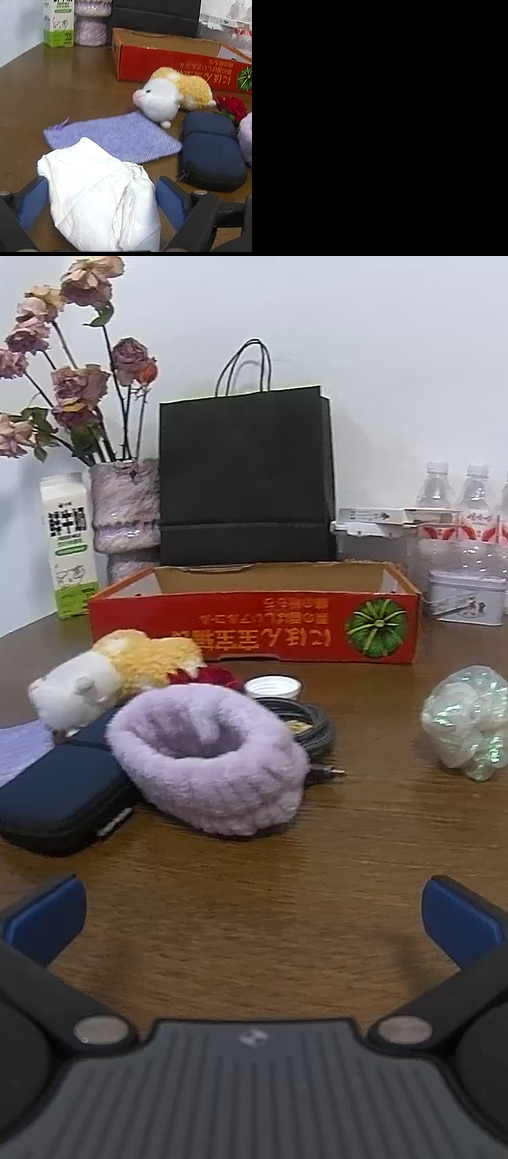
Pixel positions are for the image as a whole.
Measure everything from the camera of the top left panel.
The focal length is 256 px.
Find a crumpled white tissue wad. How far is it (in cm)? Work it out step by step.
Pixel: (100, 199)
Endpoints: (48, 191), (156, 201)
Apparent size = √((156 − 48)² + (201 − 191)²) = 108 px
True size ≈ 6.2 cm
Depth = focal length × true size ÷ apparent size = 256 × 6.2 ÷ 108 = 14.7 cm
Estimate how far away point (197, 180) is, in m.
0.229
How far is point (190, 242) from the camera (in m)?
0.065
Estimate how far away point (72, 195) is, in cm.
14.0
